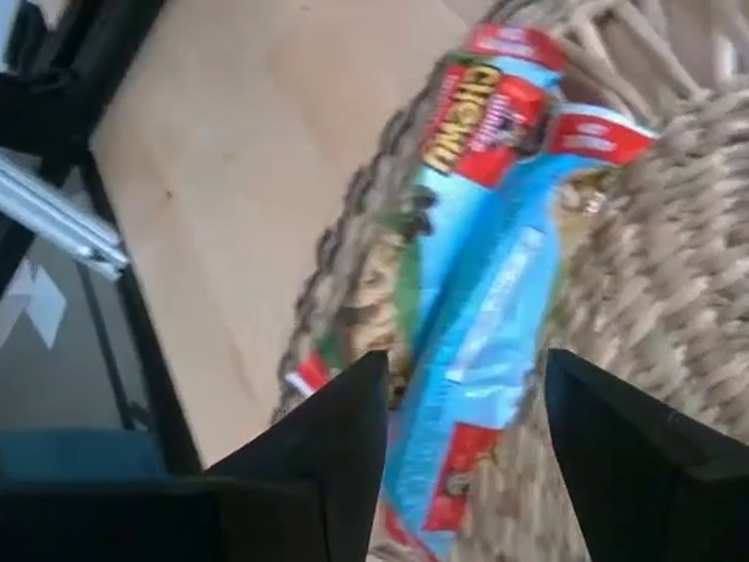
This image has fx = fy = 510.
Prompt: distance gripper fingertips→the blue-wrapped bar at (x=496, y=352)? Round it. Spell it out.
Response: three centimetres

